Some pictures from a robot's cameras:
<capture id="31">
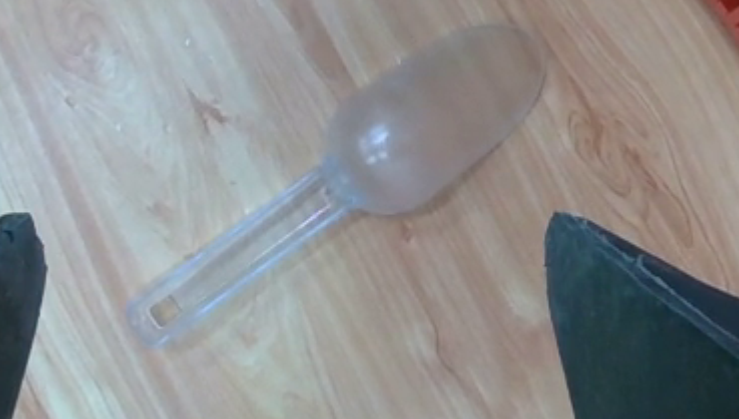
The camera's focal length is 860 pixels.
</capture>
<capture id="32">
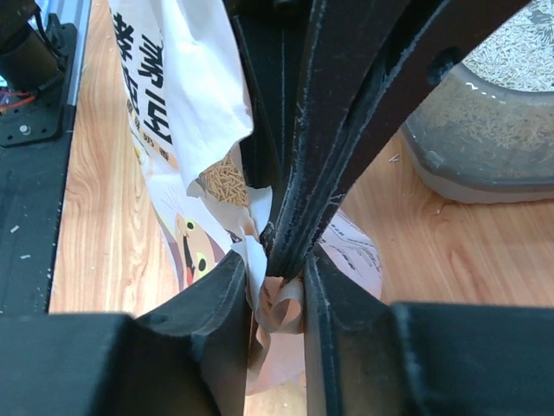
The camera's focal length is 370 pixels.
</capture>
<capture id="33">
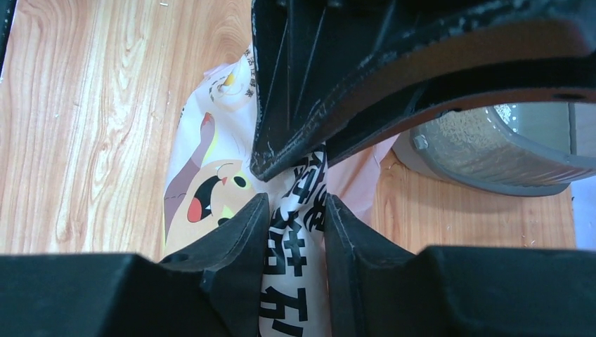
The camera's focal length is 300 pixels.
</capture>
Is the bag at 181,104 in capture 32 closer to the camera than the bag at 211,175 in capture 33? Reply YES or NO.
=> YES.
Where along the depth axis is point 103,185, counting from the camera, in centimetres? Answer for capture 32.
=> ~38.5 cm.
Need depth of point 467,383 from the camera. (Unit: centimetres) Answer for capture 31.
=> ~41.8 cm.
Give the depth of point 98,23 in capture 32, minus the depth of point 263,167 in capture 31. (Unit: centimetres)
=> 9.8 cm.
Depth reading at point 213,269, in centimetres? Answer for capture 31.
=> ~40.8 cm.
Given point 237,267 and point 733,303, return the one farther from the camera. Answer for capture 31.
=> Point 237,267.
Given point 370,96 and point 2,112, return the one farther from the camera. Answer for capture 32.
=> Point 2,112.
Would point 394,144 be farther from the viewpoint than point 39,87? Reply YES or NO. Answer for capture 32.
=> NO.
